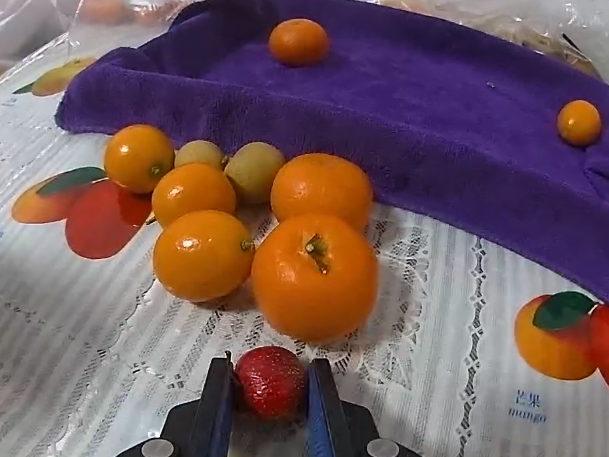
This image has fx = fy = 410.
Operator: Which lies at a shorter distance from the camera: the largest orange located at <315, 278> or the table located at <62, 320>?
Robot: largest orange
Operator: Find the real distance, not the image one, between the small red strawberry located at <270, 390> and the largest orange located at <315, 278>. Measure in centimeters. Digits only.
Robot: 3.4
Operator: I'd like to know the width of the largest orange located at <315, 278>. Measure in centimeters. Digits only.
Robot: 3.9
